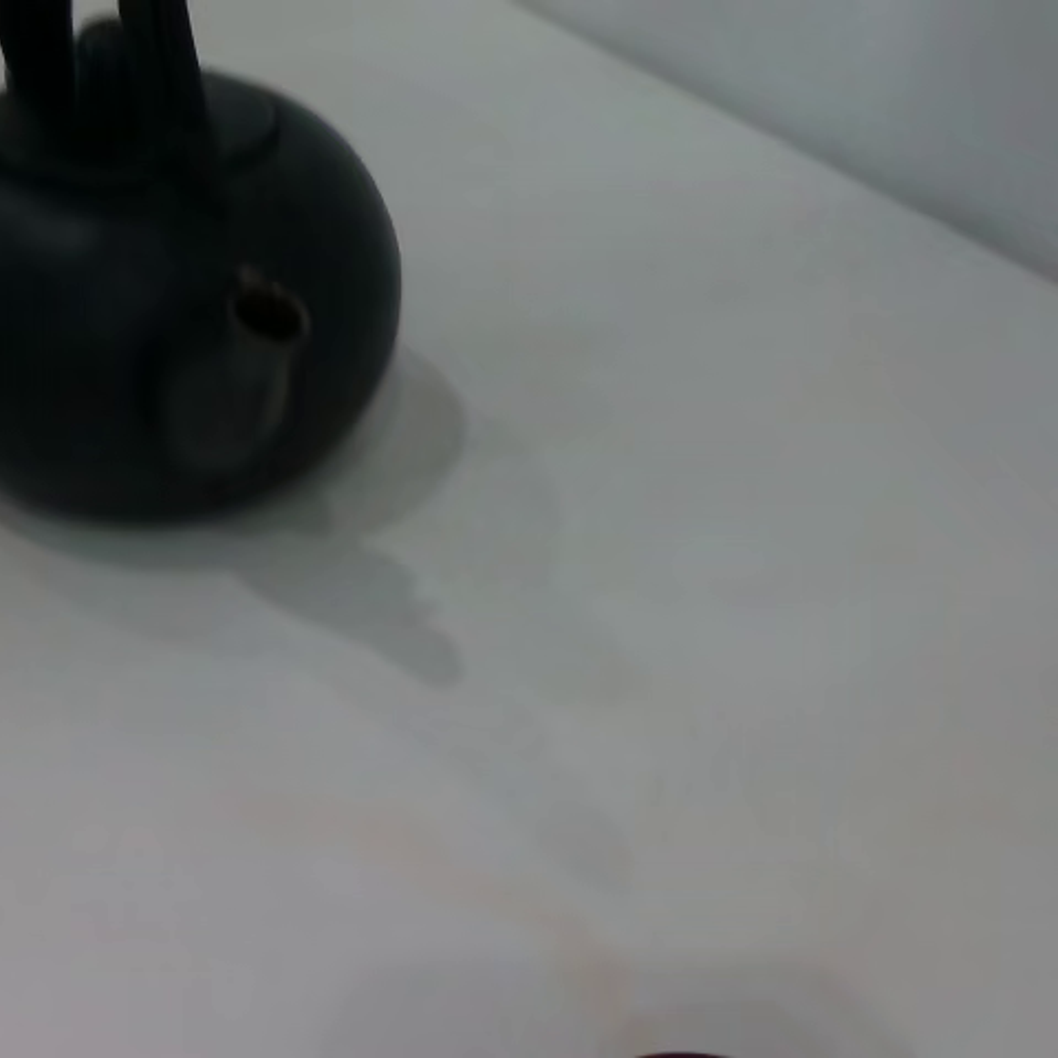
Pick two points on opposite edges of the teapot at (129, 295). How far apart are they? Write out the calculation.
Physical size ≈ 11.6 cm
Edges: (19, 498), (246, 82)
Size in pixels = √((246 − 19)² + (498 − 82)²) = 474 px
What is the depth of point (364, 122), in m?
0.550
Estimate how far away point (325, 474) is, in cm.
35.9
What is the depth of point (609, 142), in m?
0.534
